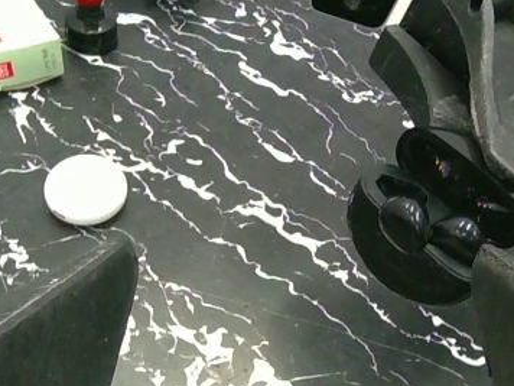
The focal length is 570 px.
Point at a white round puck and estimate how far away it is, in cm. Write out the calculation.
Pixel: (84, 187)
Opposite edges: (44, 190), (127, 190)
Size in pixels = 127 - 44 = 83 px
Physical size ~ 5.0 cm
Distance = focal length * physical size / size in pixels = 570 * 5.0 / 83 = 34.3 cm
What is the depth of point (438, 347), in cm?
35.9
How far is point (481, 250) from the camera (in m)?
0.140
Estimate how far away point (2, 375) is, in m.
0.086
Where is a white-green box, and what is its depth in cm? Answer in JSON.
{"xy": [2, 25], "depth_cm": 39.5}
